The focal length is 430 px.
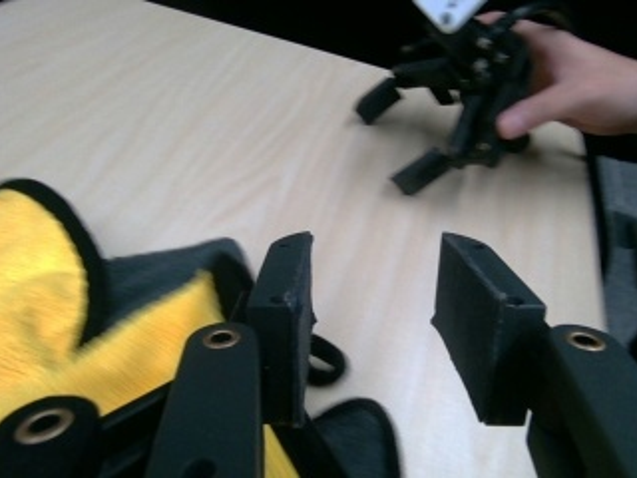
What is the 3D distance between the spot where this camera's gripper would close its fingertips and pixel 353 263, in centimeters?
16.4

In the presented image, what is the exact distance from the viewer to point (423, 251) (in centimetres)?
28.9

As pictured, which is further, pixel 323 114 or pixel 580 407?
pixel 323 114

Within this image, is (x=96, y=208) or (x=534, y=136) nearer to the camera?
(x=96, y=208)

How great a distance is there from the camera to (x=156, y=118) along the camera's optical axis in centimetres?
35.5

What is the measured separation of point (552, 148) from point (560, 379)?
389mm

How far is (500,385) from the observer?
7.7cm

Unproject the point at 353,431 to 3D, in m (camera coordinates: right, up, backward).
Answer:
(0.016, -0.090, -0.202)

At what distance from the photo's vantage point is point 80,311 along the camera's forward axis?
190mm

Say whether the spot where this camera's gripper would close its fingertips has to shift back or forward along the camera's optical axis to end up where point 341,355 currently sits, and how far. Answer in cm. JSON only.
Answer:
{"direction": "forward", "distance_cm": 11.5}

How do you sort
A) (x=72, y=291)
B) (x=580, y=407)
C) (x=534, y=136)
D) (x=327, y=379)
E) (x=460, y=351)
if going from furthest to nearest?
(x=534, y=136) > (x=327, y=379) > (x=72, y=291) > (x=460, y=351) > (x=580, y=407)

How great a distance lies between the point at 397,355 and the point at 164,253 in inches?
5.78

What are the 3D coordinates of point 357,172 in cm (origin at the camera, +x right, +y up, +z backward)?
(3.1, 5.2, -33.9)

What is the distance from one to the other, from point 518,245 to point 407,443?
16.7 cm

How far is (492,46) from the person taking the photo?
0.917 feet

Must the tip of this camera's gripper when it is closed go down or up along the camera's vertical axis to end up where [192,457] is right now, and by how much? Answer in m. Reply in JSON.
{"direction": "down", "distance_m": 0.017}

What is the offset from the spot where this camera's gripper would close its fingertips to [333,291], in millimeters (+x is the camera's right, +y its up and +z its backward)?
(-6, -24, -148)

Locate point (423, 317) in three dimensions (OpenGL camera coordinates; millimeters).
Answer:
(62, -47, -254)

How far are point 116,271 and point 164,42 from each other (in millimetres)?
291

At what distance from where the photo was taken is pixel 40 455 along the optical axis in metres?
0.052

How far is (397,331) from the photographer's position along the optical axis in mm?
246

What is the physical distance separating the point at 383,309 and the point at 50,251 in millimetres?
174

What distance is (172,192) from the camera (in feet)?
0.991

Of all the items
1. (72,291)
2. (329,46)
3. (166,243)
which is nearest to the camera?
(72,291)

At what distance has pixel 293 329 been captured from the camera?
0.076 m

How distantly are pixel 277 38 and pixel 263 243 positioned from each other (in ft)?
0.957

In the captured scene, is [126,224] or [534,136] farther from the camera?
[534,136]
